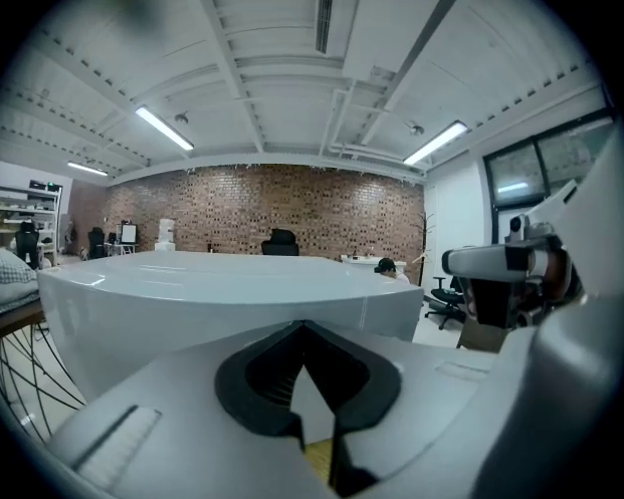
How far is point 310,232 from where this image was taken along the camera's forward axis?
2736 mm

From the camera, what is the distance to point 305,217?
2.719m

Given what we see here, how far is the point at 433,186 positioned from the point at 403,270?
1.911 m

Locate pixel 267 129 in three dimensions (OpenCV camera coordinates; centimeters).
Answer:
(-75.6, -209.3, 216.7)

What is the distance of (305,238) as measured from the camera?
8.964ft

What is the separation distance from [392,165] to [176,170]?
4643 millimetres

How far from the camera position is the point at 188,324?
0.326ft

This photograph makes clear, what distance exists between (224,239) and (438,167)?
449.0cm

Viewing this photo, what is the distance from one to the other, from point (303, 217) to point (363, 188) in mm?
1316

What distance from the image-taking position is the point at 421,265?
2628mm

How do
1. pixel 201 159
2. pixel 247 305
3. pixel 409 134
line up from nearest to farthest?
pixel 247 305, pixel 409 134, pixel 201 159

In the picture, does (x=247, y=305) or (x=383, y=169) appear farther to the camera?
(x=383, y=169)

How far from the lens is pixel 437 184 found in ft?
8.014

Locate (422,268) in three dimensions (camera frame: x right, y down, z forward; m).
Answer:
(2.172, 0.372, 2.599)

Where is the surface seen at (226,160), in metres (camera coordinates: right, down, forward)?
(-1.700, -1.798, 2.540)

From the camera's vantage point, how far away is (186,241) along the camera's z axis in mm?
2517

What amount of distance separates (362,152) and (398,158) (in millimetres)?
721

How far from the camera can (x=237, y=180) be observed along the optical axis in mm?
2591

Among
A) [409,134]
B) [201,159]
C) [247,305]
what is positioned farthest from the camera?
[201,159]

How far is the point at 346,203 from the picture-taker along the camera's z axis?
2.774m

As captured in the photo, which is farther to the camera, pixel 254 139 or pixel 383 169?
pixel 383 169

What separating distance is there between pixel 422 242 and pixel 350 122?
2747 millimetres

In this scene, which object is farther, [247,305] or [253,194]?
[253,194]
